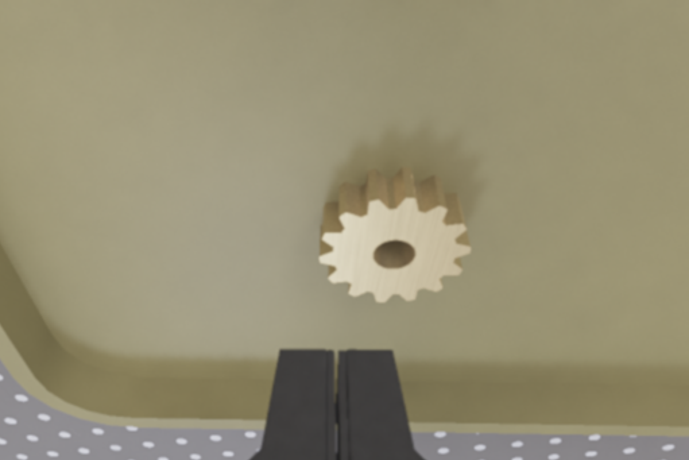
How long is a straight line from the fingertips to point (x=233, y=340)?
~0.104 m
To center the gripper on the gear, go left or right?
Right
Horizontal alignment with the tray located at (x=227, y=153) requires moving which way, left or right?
Left
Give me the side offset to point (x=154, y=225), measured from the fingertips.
Left 0.055 m
